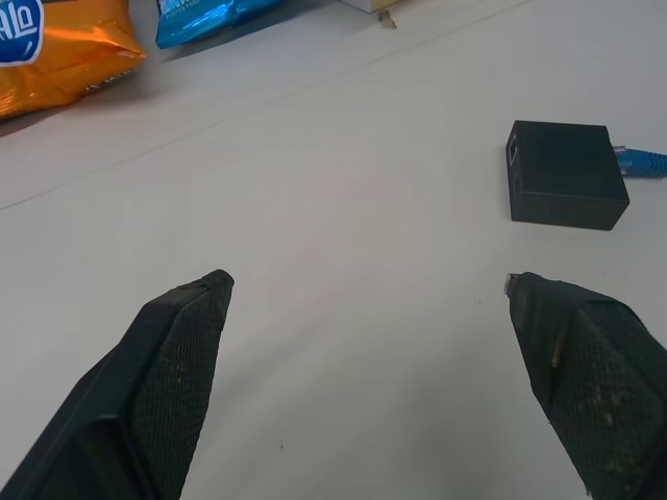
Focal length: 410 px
Q1. If I'm looking through this camera, how far away is the spot at pixel column 157, row 96, in centimeters?
A1. 29.4 cm

Q2. If I'm looking through this camera, how far away is the spot at pixel column 193, row 349, in centimeters?
A2. 7.7 cm

Q3. If I'm looking through this camera, how far away is the spot at pixel column 196, row 379, in centimeters?
A3. 7.8 cm

Q4. If I'm looking through this camera, how far away is the spot at pixel column 627, row 178, in centimeters?
A4. 20.3 cm

